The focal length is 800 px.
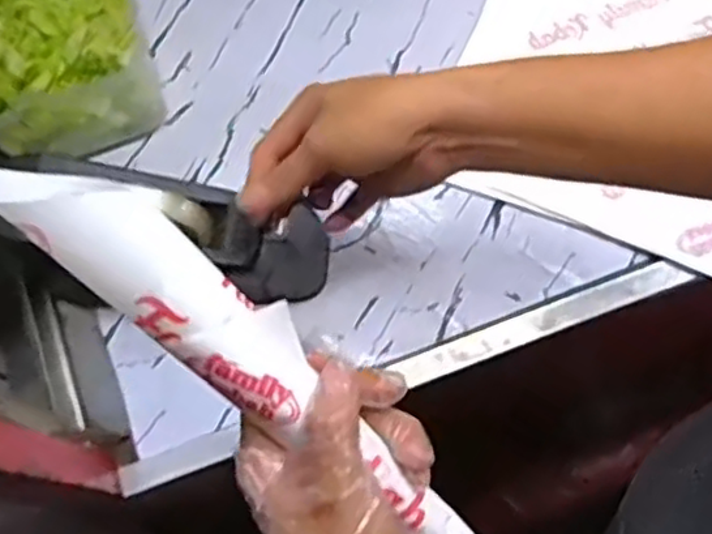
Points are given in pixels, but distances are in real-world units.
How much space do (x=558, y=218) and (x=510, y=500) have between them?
1.800ft

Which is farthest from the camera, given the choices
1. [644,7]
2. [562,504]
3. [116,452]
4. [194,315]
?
[562,504]

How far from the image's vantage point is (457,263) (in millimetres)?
571

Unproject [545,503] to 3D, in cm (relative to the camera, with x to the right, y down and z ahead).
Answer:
(24.0, 29.8, 100.0)

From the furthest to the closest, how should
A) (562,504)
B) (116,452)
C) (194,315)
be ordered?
(562,504), (116,452), (194,315)

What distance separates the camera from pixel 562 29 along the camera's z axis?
0.624m

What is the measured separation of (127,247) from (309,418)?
0.343ft

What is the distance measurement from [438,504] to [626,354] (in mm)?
616

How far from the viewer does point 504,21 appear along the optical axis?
63.4 cm

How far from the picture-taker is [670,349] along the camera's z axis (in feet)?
2.992

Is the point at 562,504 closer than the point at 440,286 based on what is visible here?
No

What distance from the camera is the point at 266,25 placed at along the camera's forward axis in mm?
649

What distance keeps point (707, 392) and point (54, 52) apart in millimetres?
764

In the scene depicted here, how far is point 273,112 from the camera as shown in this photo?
0.626m

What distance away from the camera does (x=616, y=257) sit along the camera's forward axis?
0.564 m

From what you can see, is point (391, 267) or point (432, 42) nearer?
point (391, 267)

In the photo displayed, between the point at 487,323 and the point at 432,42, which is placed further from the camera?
the point at 432,42

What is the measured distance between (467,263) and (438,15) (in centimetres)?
21.4

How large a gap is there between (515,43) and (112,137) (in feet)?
1.047

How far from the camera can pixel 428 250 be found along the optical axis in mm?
574

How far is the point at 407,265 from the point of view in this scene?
573 mm

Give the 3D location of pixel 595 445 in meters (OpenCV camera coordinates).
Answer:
(0.294, 0.219, 0.971)

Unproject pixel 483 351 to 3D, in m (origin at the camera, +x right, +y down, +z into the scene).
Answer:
(0.088, 0.059, 0.550)
